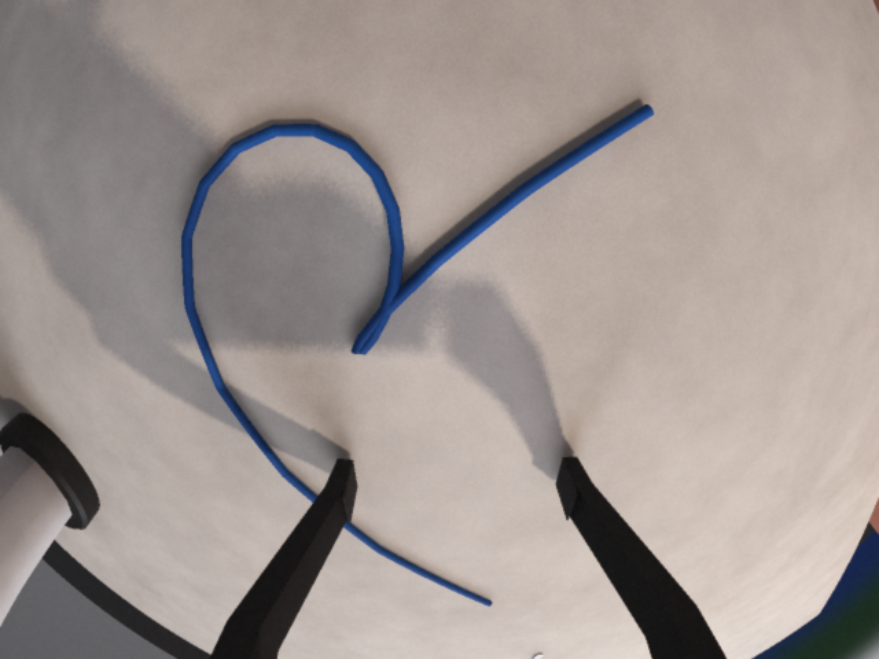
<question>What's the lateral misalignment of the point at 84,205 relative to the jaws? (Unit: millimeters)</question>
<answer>About 148 millimetres to the left.</answer>
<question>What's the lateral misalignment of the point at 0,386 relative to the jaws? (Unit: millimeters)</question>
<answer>About 300 millimetres to the left.</answer>
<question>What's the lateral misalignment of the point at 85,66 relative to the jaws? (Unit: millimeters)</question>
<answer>About 144 millimetres to the left.</answer>
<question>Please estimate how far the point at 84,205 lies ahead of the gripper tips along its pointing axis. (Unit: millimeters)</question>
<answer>Approx. 5 millimetres.</answer>
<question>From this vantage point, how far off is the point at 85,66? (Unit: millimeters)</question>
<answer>Maybe 85 millimetres.</answer>
